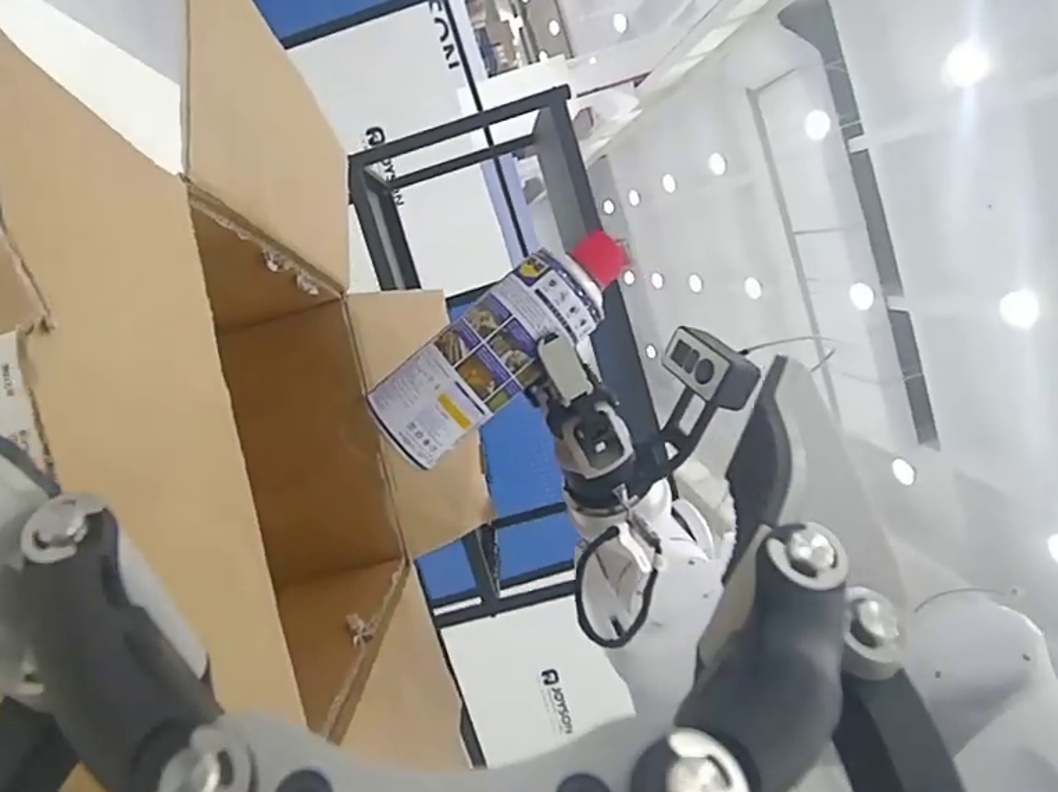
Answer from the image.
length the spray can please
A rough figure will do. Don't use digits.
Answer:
nineteen centimetres
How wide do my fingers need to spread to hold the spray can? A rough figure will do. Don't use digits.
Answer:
seven centimetres
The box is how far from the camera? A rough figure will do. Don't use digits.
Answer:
fifty-five centimetres
